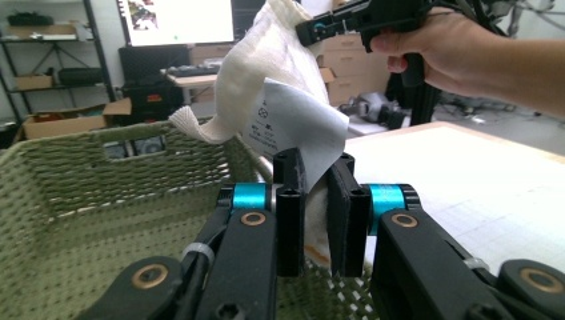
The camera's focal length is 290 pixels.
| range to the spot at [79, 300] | 0.28m |
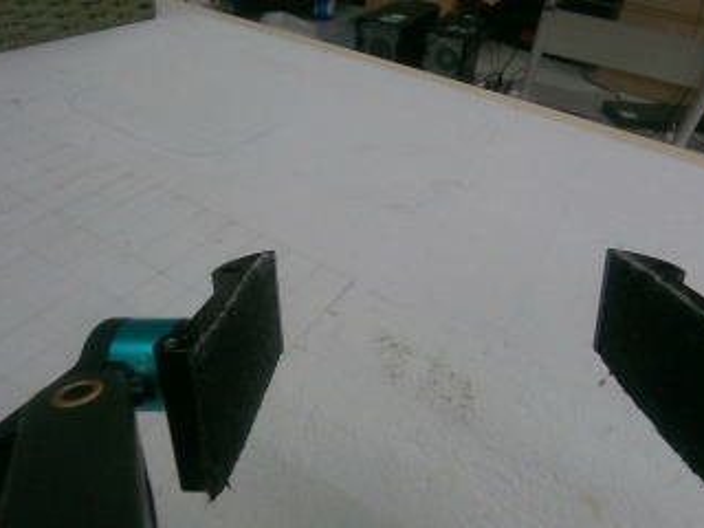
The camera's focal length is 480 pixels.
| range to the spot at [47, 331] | 0.20m |
